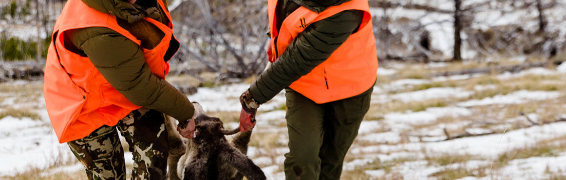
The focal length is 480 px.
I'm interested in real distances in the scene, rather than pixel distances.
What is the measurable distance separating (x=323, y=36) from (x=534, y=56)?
18789 mm

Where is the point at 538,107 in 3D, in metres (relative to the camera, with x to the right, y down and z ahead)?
(4.65, 0.31, 8.56)

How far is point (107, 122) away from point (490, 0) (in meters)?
28.7

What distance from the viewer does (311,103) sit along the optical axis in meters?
2.90

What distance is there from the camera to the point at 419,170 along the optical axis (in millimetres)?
5538

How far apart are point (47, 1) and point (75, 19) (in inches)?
1135

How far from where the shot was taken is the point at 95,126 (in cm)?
262

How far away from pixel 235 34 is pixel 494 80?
8865mm

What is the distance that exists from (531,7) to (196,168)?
26775 millimetres

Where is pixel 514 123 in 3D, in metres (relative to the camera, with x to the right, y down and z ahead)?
(3.73, 0.54, 7.63)

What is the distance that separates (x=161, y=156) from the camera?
284 centimetres

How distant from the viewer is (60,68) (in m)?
2.52

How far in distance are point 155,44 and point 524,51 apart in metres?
22.6

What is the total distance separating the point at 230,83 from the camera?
13638 millimetres

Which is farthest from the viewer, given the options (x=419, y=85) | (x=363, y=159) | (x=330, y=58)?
(x=419, y=85)

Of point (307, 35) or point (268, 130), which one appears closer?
point (307, 35)

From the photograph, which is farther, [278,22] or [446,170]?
[446,170]

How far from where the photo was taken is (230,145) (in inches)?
111

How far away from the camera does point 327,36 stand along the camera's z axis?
2578 millimetres

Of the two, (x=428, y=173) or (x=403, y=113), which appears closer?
(x=428, y=173)

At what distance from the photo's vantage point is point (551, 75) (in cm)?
1268

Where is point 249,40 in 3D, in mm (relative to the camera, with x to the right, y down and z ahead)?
(-1189, -1795, 17505)

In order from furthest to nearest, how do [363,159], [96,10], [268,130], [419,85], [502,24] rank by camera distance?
[502,24] > [419,85] > [268,130] > [363,159] > [96,10]
